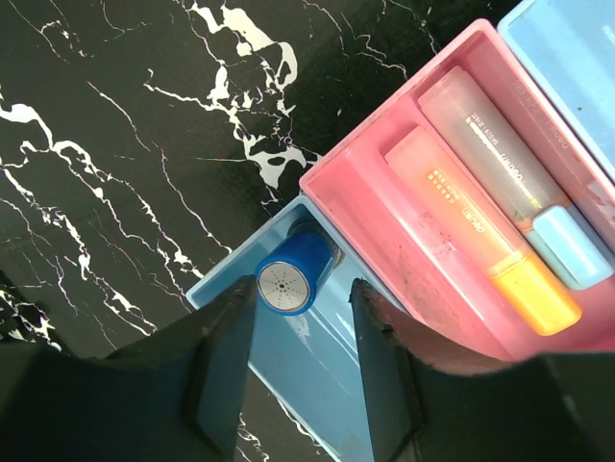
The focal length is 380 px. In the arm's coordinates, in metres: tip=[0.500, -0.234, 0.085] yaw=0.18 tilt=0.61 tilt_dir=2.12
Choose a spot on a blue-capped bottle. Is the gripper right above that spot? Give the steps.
Blue-capped bottle: at (286, 279)
Spot straight below the gripper: (304, 283)
Error right in the picture ≈ -0.007 m
Error up in the picture ≈ 0.001 m
Picture right, in the arm's axes = (cos(yaw), sin(yaw)) = (cos(0.18), sin(0.18)) = (0.984, 0.179)
Picture up, in the arm's axes = (-sin(yaw), cos(yaw)) = (-0.179, 0.984)
Move = error right * picture right + error up * picture up = -0.007 * (0.984, 0.179) + 0.001 * (-0.179, 0.984) = (-0.007, 0.000) m
Goal = tip + move = (0.500, -0.234) + (-0.007, 0.000) = (0.493, -0.234) m
Length of the move = sqrt((-0.007)^2 + 0.000^2) = 0.007 m
Lined up (within 0.02 m)? 0.007 < 0.02, so yes
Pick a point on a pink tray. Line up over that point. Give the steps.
Pink tray: at (384, 192)
Spot straight below the gripper: (304, 283)
Error right in the picture ≈ 0.026 m
Error up in the picture ≈ 0.027 m
Picture right, in the arm's axes = (cos(yaw), sin(yaw)) = (cos(0.18), sin(0.18)) = (0.984, 0.179)
Picture up, in the arm's axes = (-sin(yaw), cos(yaw)) = (-0.179, 0.984)
Move = error right * picture right + error up * picture up = 0.026 * (0.984, 0.179) + 0.027 * (-0.179, 0.984) = (0.021, 0.031) m
Goal = tip + move = (0.500, -0.234) + (0.021, 0.031) = (0.521, -0.203) m
Length of the move = sqrt(0.021^2 + 0.031^2) = 0.037 m
Already lined up (within 0.02 m)? 0.037 >= 0.02, so no
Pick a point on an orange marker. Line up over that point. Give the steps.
Orange marker: at (480, 242)
Spot straight below the gripper: (304, 283)
Error right in the picture ≈ 0.072 m
Error up in the picture ≈ 0.009 m
Picture right, in the arm's axes = (cos(yaw), sin(yaw)) = (cos(0.18), sin(0.18)) = (0.984, 0.179)
Picture up, in the arm's axes = (-sin(yaw), cos(yaw)) = (-0.179, 0.984)
Move = error right * picture right + error up * picture up = 0.072 * (0.984, 0.179) + 0.009 * (-0.179, 0.984) = (0.069, 0.022) m
Goal = tip + move = (0.500, -0.234) + (0.069, 0.022) = (0.569, -0.212) m
Length of the move = sqrt(0.069^2 + 0.022^2) = 0.072 m
Already lined up (within 0.02 m)? 0.072 >= 0.02, so no
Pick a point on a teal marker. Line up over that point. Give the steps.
Teal marker: at (514, 188)
Spot straight below the gripper: (304, 283)
Error right in the picture ≈ 0.083 m
Error up in the picture ≈ 0.035 m
Picture right, in the arm's axes = (cos(yaw), sin(yaw)) = (cos(0.18), sin(0.18)) = (0.984, 0.179)
Picture up, in the arm's axes = (-sin(yaw), cos(yaw)) = (-0.179, 0.984)
Move = error right * picture right + error up * picture up = 0.083 * (0.984, 0.179) + 0.035 * (-0.179, 0.984) = (0.075, 0.049) m
Goal = tip + move = (0.500, -0.234) + (0.075, 0.049) = (0.575, -0.185) m
Length of the move = sqrt(0.075^2 + 0.049^2) = 0.090 m
Already lined up (within 0.02 m)? 0.090 >= 0.02, so no
